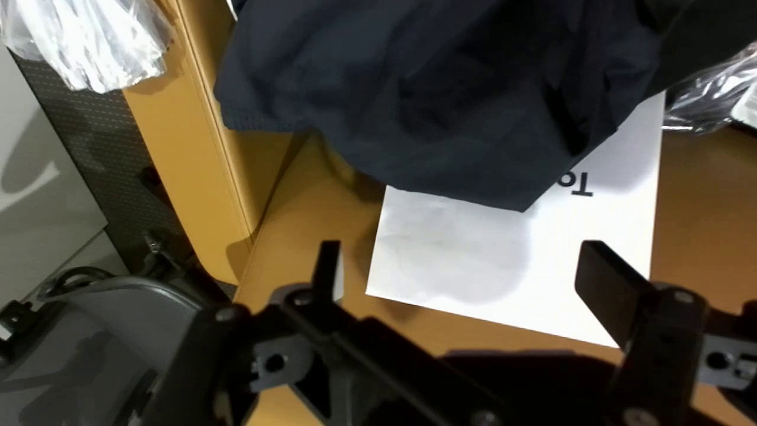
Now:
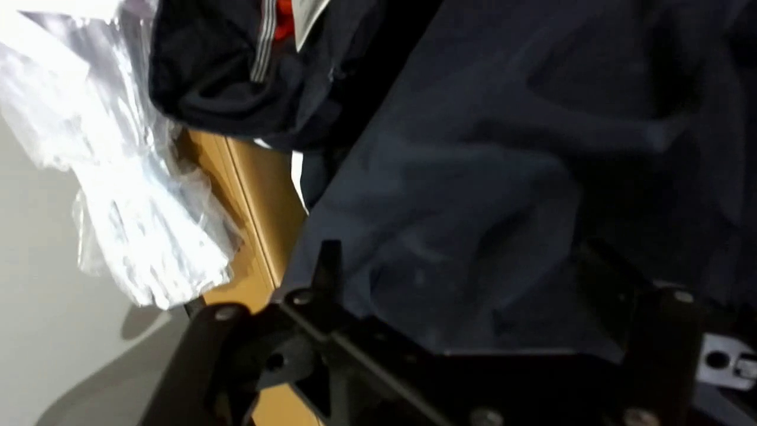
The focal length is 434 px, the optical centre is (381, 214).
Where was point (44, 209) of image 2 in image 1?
out of view
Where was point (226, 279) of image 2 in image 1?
[159, 72]
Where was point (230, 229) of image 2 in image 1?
[159, 22]
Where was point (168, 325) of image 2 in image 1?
[58, 180]
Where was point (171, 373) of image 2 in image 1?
on the gripper
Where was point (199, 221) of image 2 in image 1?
[130, 8]
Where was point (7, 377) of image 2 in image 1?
out of view
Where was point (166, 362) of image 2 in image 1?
[60, 218]
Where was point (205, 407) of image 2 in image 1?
on the gripper
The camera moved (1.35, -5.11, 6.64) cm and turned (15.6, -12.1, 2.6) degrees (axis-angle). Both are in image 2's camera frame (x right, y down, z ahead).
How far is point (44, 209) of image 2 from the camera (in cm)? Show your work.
Match in image 1: out of view, so can't triangulate
Depth by eye ≈ 130.3 cm
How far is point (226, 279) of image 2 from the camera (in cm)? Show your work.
Match in image 1: (159, 72)
Lens distortion: small
With the camera's turn undone = (159, 72) rotated by (-15.6, 12.1, -2.6) degrees = (269, 208)
Disparity in y = 208 − 279 = -71 px
Pixels from centre = 208 − 214 = -6 px
Depth = (focal length × move down − pixels from centre × move ahead) / disparity = (434 × (-5.11) − (-6) × 6.64) / (-71) = (-2217.74 − (-39.84)) / (-71) = -2177.9 / (-71) = 30.7 cm
